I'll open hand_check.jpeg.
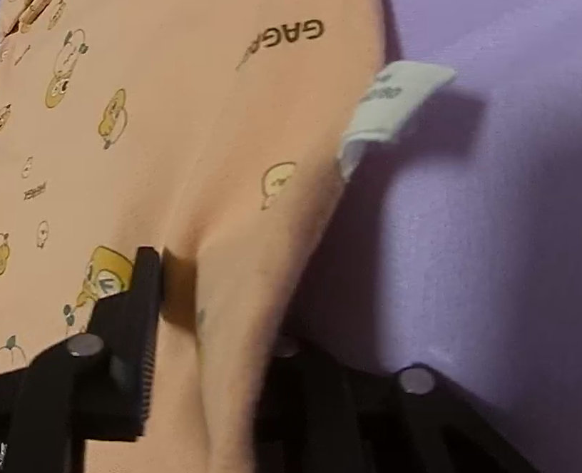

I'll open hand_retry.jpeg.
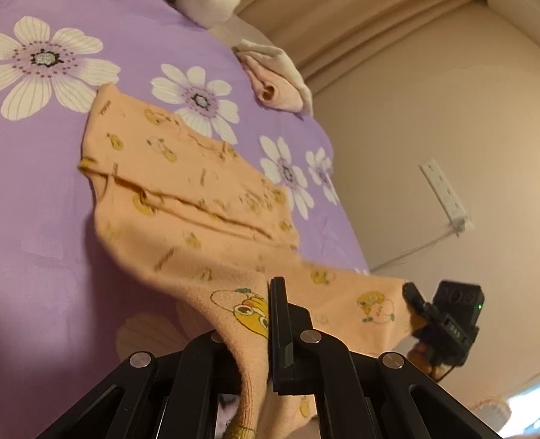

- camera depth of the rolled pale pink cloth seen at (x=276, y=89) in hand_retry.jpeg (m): 0.671
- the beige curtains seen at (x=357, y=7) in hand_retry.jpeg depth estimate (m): 1.177
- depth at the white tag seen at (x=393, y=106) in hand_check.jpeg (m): 0.081
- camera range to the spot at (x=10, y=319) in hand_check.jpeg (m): 0.176
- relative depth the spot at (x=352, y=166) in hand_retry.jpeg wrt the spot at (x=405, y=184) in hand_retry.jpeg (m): 0.199
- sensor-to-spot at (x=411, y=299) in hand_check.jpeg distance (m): 0.084
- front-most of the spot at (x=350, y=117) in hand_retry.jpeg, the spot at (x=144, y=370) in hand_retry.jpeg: spot at (x=144, y=370) in hand_retry.jpeg
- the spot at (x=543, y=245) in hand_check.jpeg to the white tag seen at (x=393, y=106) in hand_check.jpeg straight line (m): 0.039
